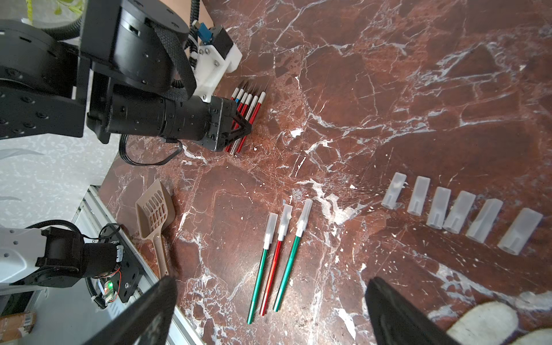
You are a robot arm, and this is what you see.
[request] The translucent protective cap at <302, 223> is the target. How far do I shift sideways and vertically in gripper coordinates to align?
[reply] right by 4.3cm, then down by 8.5cm
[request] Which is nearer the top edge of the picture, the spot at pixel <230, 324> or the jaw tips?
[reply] the jaw tips
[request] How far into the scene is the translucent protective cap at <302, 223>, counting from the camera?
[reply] approximately 26.2cm
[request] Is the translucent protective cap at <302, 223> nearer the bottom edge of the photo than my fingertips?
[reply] no
